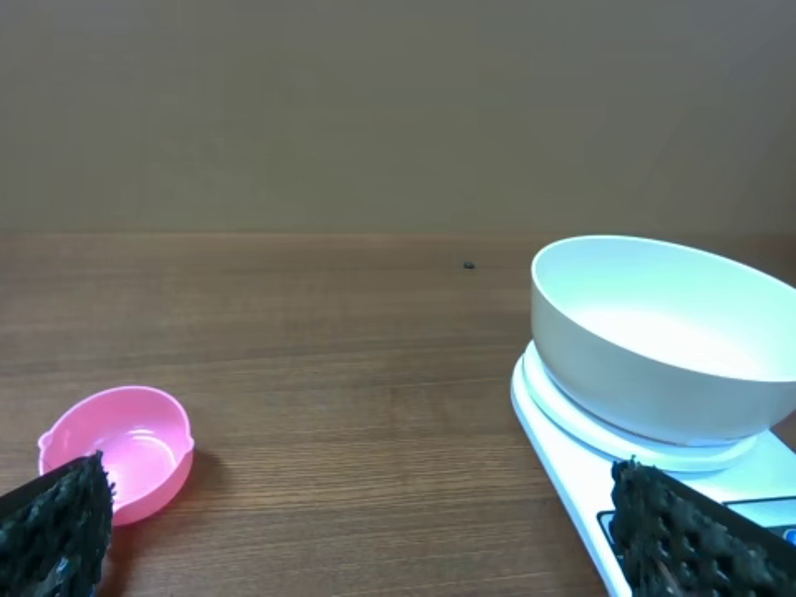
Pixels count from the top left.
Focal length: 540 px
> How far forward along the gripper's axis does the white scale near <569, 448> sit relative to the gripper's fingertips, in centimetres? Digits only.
17.2
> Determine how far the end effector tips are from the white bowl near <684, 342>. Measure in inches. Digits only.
14.0
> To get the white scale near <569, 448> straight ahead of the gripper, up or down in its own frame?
down
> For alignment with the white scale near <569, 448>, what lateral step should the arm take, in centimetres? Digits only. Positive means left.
-11.5
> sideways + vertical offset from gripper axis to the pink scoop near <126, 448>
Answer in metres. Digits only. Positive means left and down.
[0.144, 0.145]
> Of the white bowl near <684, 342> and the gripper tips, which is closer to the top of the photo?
the white bowl near <684, 342>
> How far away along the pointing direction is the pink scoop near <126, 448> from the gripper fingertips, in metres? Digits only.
0.173
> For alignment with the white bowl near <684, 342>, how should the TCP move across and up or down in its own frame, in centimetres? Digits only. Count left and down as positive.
[-21.8, 11.9]
